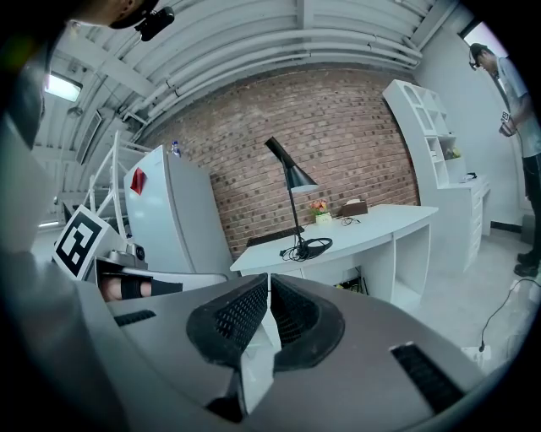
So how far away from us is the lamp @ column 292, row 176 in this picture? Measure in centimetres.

51.2

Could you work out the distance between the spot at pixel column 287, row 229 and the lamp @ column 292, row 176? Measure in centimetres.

52.8

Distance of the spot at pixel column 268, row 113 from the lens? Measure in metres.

1.036

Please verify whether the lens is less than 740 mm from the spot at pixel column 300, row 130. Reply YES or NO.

NO

